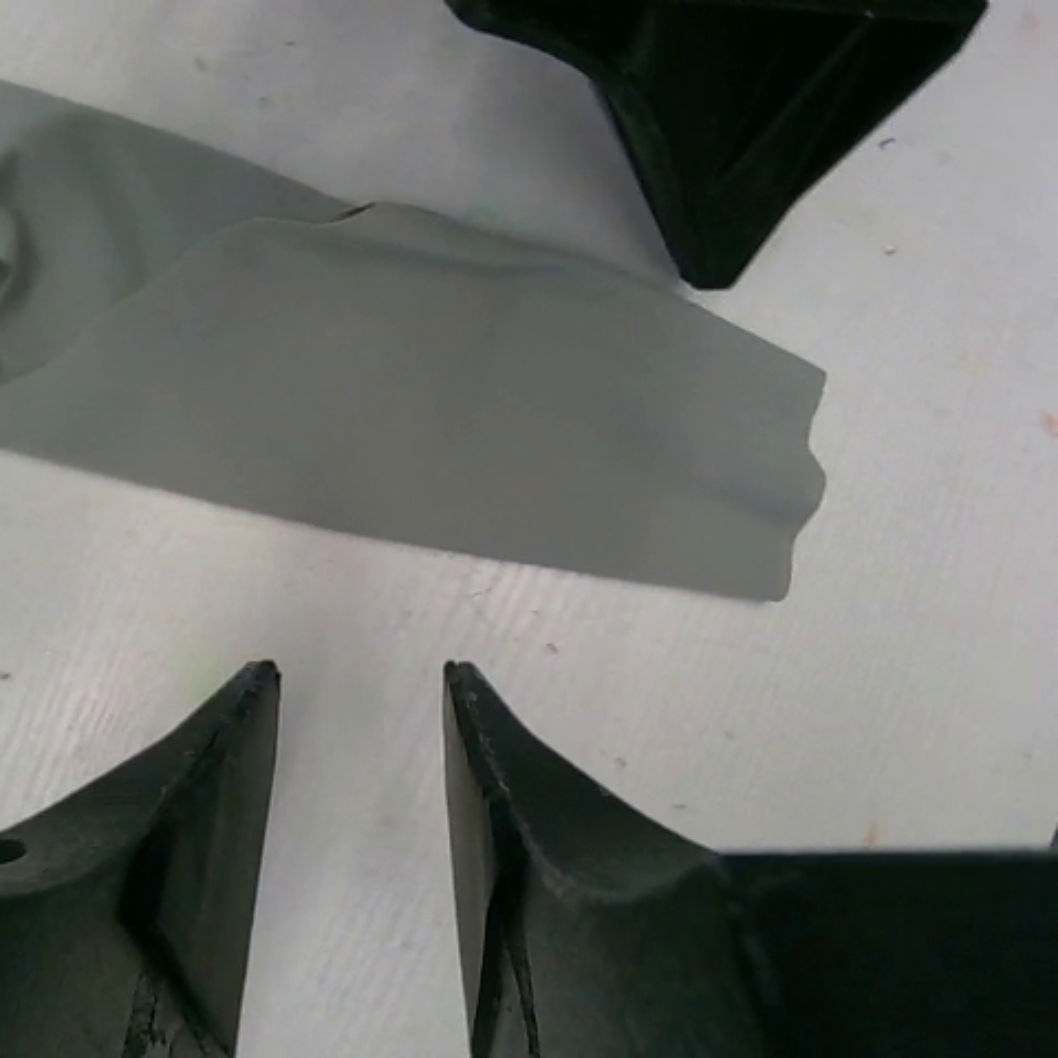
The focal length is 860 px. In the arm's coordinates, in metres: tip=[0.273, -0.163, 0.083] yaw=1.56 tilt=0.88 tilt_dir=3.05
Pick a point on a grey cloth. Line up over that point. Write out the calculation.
Grey cloth: pixel (168, 318)
Where the gripper would land: (347, 640)
Offset right in the picture ≈ -0.046 m
Offset up in the picture ≈ 0.082 m
Picture right, in the arm's axes = (cos(yaw), sin(yaw)) = (cos(1.56), sin(1.56)) = (0.011, 1.000)
Picture up, in the arm's axes = (-sin(yaw), cos(yaw)) = (-1.000, 0.011)
Move = offset right × picture right + offset up × picture up = -0.046 × (0.011, 1.000) + 0.082 × (-1.000, 0.011) = (-0.083, -0.045) m
Target = tip + move = (0.273, -0.163) + (-0.083, -0.045) = (0.190, -0.208) m
Distance to move = √((-0.083)² + (-0.045)²) = 0.094 m
Lined up to begin with (within 0.02 m)? 0.094 ≥ 0.02, so no
